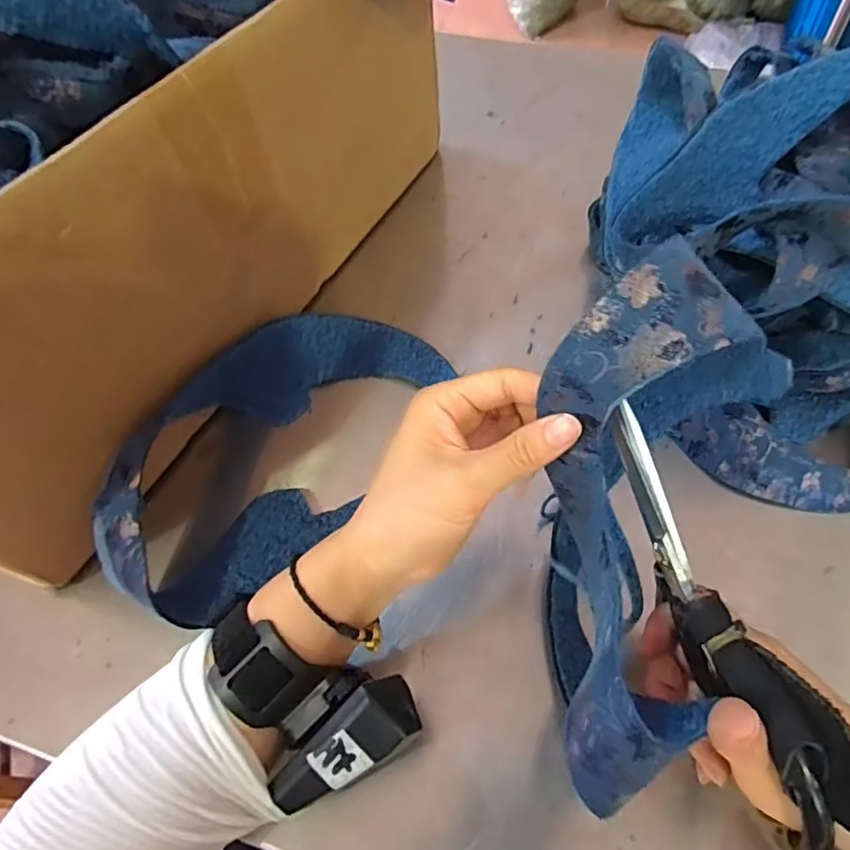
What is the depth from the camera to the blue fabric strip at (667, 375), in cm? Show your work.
Edge pixels: (704, 262), (578, 791)
Physical span parallel to the image plane ≈ 24.1 cm
Span in pixels = √((704 − 578)² + (791 − 262)²) = 544 px
Focal length ≈ 580 px
Depth = focal length × physical span / span in pixels = 580 × 24.1 / 544 = 25.7 cm
